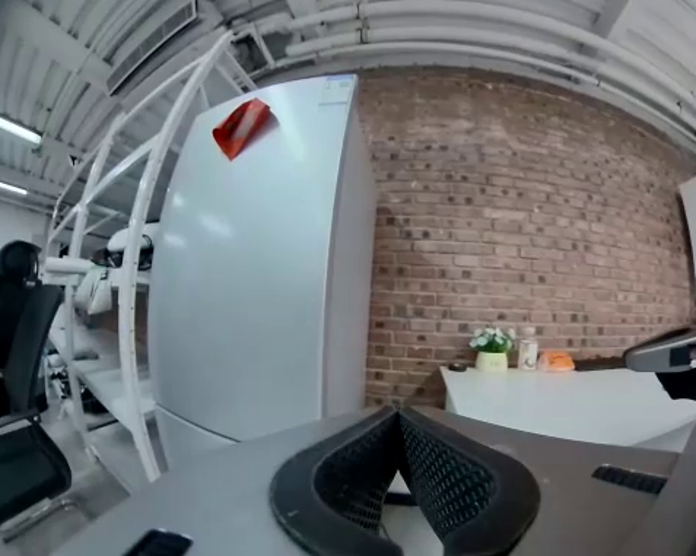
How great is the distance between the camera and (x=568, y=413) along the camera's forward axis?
1.045ft

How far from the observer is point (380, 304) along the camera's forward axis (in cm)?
95.7

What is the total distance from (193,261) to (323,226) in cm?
32.0

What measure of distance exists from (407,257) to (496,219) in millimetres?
454

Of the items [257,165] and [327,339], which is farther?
[257,165]

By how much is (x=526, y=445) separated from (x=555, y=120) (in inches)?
66.24

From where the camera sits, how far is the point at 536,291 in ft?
2.49

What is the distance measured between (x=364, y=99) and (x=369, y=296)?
1163mm

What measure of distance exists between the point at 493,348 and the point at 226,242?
0.91m

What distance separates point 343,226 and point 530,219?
0.92m

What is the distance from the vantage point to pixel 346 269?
52.0cm

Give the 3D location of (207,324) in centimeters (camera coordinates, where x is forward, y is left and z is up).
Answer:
(44.0, 29.9, -9.3)

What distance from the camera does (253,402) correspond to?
39.0 centimetres

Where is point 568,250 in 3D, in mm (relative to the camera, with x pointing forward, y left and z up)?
(728, -1016, 158)

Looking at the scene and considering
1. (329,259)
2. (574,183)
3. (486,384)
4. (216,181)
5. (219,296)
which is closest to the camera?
(329,259)

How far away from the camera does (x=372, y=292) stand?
972 mm

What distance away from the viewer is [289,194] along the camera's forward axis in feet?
1.39

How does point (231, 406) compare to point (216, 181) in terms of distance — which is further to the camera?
point (216, 181)

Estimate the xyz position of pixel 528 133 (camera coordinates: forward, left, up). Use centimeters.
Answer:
(84.6, -93.0, 82.7)

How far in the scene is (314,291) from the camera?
0.39 metres

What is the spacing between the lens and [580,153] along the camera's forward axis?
741 millimetres

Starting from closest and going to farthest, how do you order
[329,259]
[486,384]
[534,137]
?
[329,259] → [486,384] → [534,137]

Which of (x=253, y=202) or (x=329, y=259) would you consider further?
(x=253, y=202)
